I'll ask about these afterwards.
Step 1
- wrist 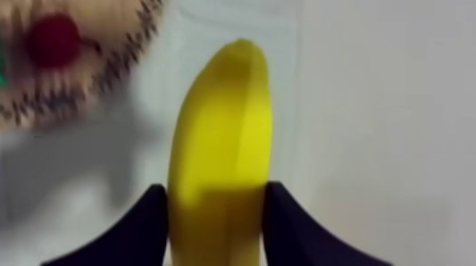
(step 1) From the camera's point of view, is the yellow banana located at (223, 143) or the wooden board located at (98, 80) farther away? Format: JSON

{"value": "wooden board"}

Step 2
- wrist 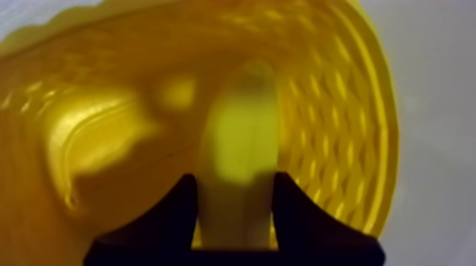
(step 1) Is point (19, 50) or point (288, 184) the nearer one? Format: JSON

{"value": "point (19, 50)"}

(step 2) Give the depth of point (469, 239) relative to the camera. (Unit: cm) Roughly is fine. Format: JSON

{"value_cm": 22}

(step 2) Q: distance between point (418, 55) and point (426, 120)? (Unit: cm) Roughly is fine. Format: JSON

{"value_cm": 7}

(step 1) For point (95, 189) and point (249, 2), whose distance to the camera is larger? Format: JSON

{"value": "point (249, 2)"}

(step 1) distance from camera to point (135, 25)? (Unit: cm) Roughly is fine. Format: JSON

{"value_cm": 31}

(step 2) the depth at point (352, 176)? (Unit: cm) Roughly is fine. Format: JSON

{"value_cm": 17}

